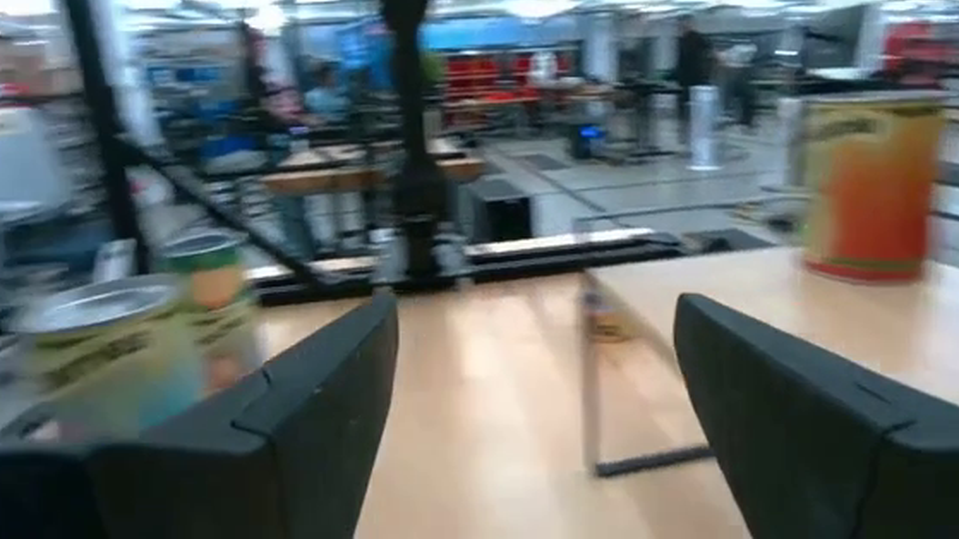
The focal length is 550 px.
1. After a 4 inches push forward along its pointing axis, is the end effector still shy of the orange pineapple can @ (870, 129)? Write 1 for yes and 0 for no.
1
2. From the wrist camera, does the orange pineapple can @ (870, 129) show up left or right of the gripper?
right
